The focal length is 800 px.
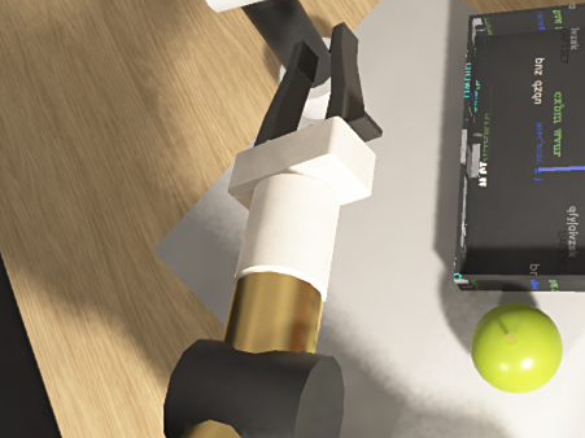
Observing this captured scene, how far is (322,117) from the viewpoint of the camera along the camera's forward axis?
0.78 metres

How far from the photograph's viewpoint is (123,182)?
84.6 cm

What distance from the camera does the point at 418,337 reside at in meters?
0.67

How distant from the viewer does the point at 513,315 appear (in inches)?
23.05

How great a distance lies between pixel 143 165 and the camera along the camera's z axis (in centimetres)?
84.4

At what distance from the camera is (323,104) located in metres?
0.75

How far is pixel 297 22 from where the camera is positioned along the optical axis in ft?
2.23

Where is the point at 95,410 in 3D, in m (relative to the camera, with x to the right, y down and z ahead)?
(-0.186, 0.181, 0.759)

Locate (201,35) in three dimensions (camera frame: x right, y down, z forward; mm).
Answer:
(-98, -198, 879)

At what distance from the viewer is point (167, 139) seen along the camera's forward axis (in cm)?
84.5

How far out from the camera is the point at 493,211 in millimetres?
680
